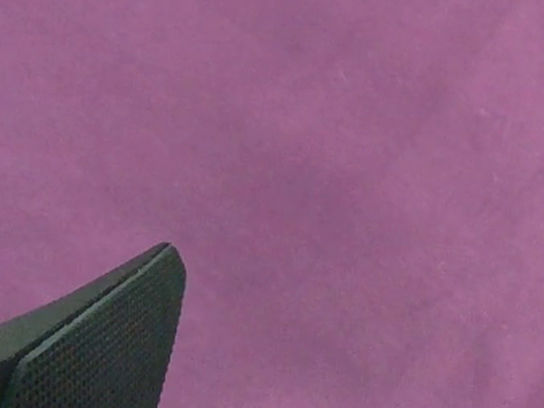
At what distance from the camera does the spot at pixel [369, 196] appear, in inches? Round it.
10 inches or so.

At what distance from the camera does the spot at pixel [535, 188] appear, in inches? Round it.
10 inches or so.

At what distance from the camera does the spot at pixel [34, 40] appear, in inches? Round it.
11 inches or so.

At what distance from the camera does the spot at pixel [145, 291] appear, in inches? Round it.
5 inches or so.

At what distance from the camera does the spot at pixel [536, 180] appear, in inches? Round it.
10 inches or so.

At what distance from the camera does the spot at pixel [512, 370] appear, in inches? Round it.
10 inches or so.

